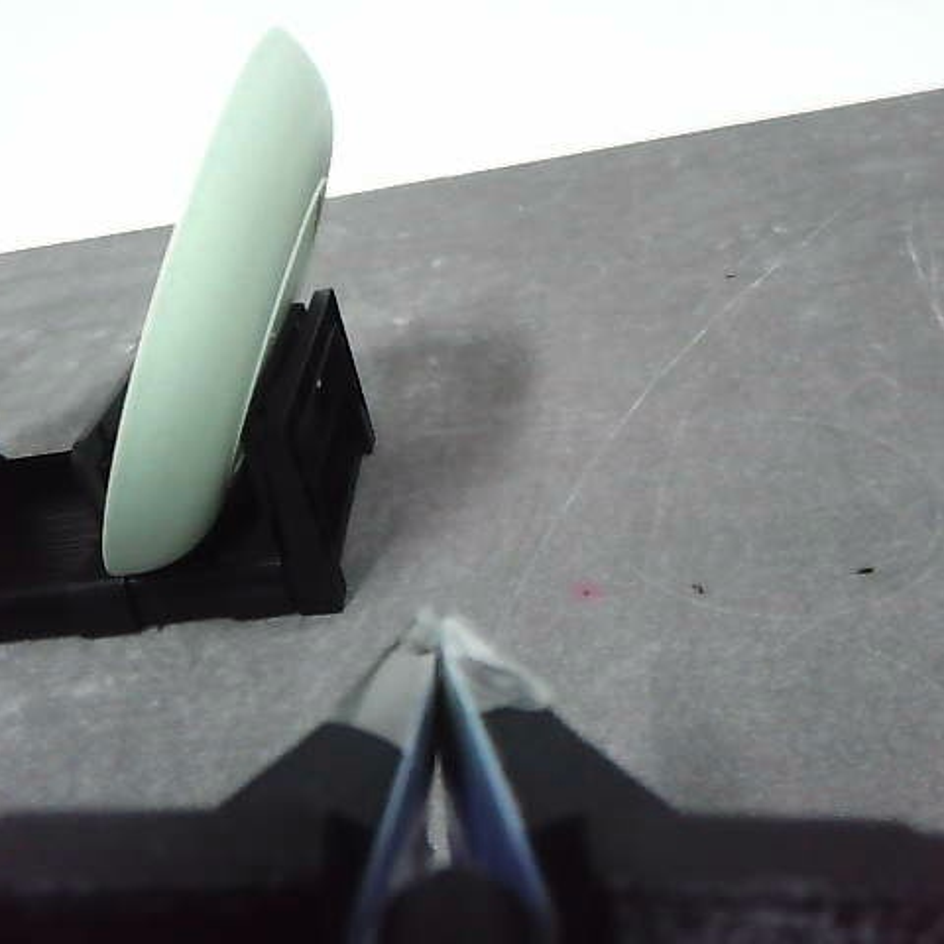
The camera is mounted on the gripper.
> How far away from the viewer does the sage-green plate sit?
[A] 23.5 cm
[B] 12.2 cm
A
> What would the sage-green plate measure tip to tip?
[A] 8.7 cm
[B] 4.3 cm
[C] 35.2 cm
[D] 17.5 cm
D
